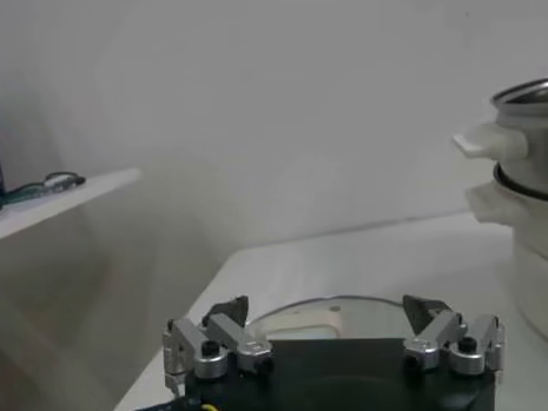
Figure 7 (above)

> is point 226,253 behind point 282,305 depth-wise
Yep
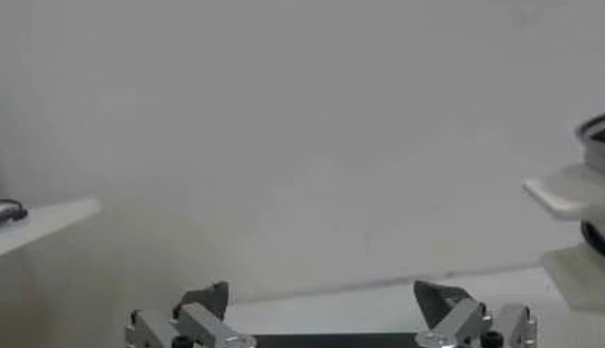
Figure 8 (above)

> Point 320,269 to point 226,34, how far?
About 35.7 centimetres
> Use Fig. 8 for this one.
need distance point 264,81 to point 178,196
About 21.6 centimetres
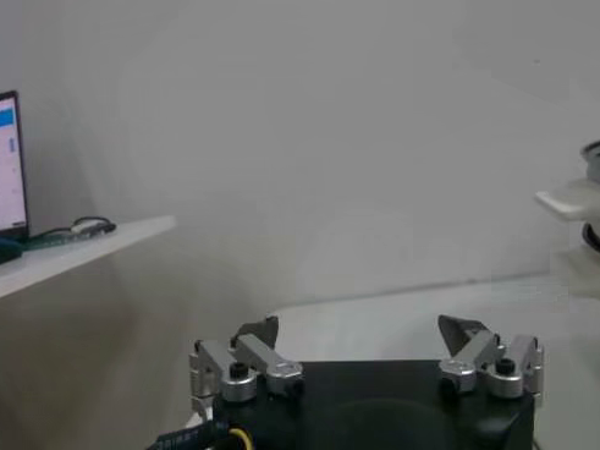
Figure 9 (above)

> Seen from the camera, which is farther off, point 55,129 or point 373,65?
Point 55,129
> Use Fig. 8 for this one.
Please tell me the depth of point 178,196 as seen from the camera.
About 69.8 centimetres
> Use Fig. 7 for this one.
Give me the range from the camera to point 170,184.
About 78.6 centimetres
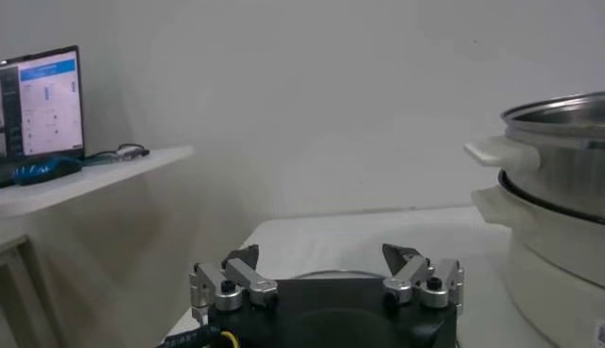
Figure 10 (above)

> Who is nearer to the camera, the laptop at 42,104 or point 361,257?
Point 361,257
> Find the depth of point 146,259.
About 88.1 centimetres
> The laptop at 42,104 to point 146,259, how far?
About 46.4 centimetres
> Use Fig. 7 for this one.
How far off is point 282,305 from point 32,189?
About 44.0 centimetres
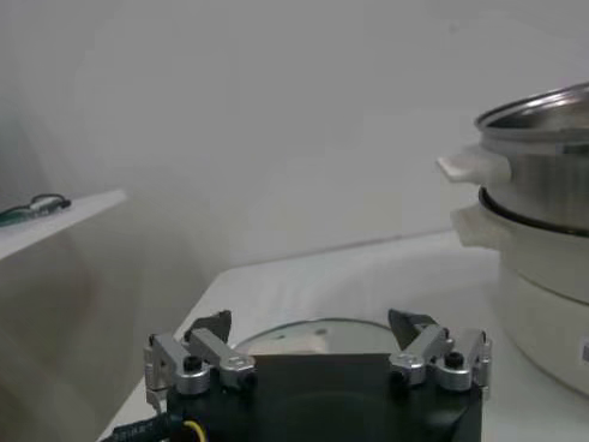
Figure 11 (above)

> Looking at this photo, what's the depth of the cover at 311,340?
About 47.0 centimetres
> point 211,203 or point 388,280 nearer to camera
Point 388,280
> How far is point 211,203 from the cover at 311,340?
About 37.9 centimetres
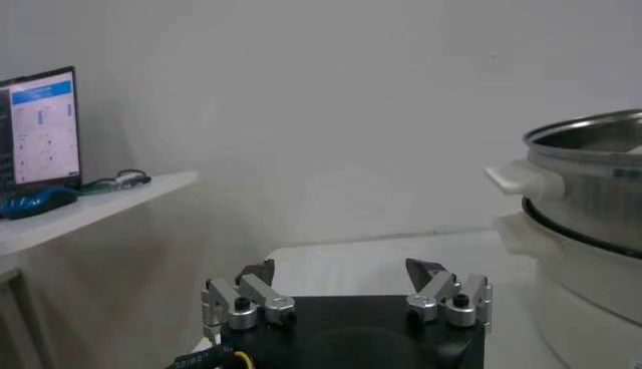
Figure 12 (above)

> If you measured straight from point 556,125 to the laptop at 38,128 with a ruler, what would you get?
About 94.6 centimetres
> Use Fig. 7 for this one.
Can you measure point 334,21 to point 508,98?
About 34.3 centimetres
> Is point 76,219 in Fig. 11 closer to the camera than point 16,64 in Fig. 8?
Yep
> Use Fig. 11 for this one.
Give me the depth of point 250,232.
About 76.1 centimetres
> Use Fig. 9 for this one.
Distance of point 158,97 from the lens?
About 71.9 centimetres
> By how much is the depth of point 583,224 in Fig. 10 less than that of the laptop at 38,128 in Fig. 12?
46.0 centimetres
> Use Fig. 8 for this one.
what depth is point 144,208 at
About 71.0 centimetres
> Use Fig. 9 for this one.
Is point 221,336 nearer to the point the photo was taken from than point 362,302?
Nope
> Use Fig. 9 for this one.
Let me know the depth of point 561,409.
About 33.6 centimetres
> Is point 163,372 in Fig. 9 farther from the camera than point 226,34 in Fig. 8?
Yep
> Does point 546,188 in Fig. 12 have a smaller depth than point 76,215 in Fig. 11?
Yep
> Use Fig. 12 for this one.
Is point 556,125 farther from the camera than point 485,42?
Nope
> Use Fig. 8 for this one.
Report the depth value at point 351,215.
About 66.0 centimetres
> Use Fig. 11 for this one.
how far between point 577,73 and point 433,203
About 28.4 centimetres
